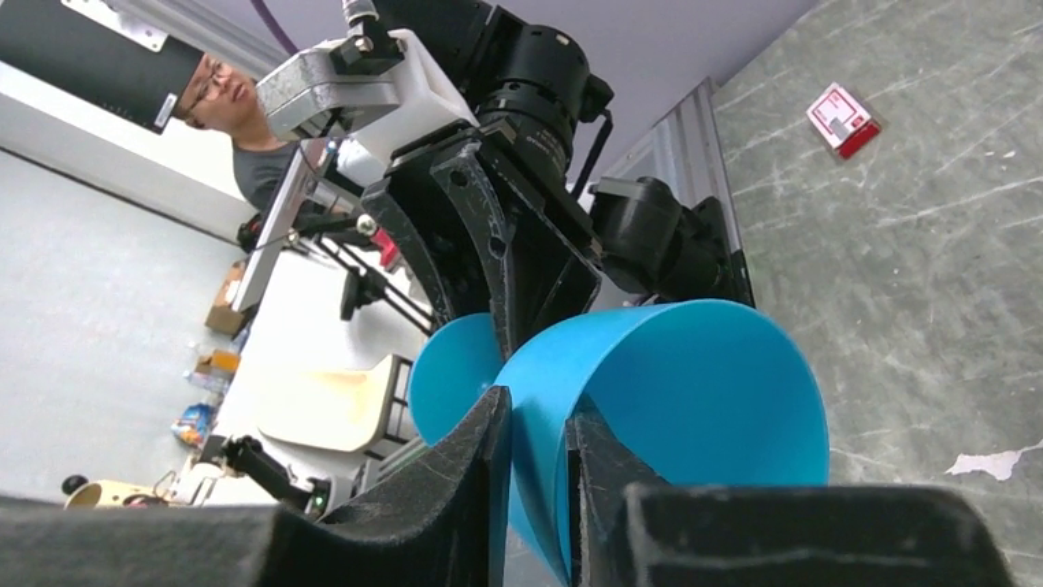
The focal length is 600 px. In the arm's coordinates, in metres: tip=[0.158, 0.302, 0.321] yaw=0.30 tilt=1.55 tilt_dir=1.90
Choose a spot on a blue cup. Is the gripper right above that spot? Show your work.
Blue cup: pixel (690, 370)
Spot straight below the gripper: (702, 468)
Gap right in the image ≈ 0.013 m (measured parallel to the ground, though from here the point appears left of the landing spot)
Gap up in the image ≈ 0.022 m
Image right, in the arm's axes = (cos(yaw), sin(yaw)) = (cos(0.30), sin(0.30)) = (0.955, 0.296)
Image up, in the arm's axes = (-sin(yaw), cos(yaw)) = (-0.296, 0.955)
Move = gap right · image right + gap up · image up = 0.013 · (0.955, 0.296) + 0.022 · (-0.296, 0.955) = (0.006, 0.025) m
Target = tip + move = (0.158, 0.302) + (0.006, 0.025) = (0.164, 0.327) m
Distance to move = √(0.006² + 0.025²) = 0.026 m
Lined up (within 0.02 m)? 0.026 ≥ 0.02, so no
